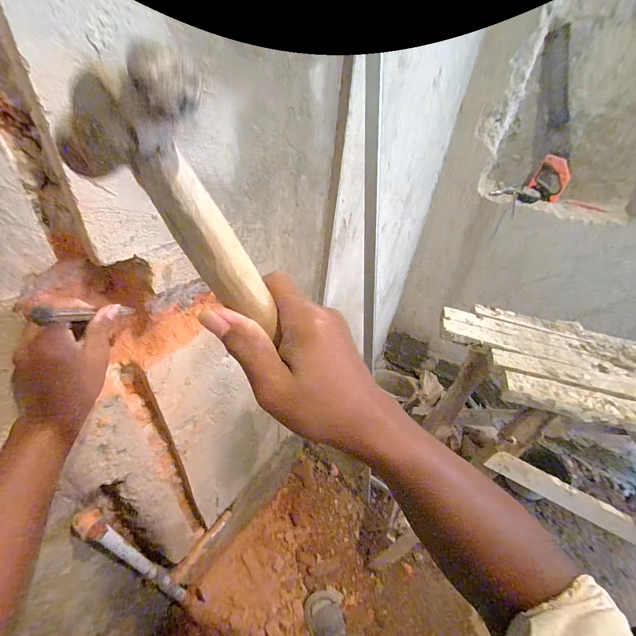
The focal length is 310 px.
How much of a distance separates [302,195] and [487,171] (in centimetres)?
104.7

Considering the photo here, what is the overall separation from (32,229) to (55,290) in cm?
14.2

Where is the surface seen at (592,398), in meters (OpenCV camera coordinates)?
(0.553, 0.163, 0.618)

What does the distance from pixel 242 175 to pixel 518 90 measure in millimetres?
1234

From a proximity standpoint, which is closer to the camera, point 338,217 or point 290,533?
point 338,217

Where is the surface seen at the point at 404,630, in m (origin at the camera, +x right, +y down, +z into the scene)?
(0.284, 1.027, 1.009)

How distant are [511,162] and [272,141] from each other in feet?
3.999

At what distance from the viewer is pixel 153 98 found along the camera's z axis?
4.45 inches

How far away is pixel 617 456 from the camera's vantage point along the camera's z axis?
1364mm

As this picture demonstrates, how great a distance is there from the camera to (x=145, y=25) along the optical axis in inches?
11.25

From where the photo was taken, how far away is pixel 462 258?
146.5 centimetres

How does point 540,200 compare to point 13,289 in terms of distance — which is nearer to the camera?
point 13,289

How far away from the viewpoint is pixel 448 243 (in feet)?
4.783

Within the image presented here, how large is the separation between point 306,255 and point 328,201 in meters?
0.124

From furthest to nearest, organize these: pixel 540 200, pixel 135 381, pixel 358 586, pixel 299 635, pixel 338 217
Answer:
pixel 540 200, pixel 358 586, pixel 299 635, pixel 338 217, pixel 135 381

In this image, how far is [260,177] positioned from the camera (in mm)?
480

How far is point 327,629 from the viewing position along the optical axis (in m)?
1.031

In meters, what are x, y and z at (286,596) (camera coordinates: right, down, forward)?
(-0.105, 0.936, 1.032)

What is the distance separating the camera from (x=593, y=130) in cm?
106.8

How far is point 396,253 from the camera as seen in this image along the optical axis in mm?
1244

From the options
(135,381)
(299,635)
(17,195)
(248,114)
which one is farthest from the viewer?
(299,635)

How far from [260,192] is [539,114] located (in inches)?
48.87

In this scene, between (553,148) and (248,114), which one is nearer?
(248,114)
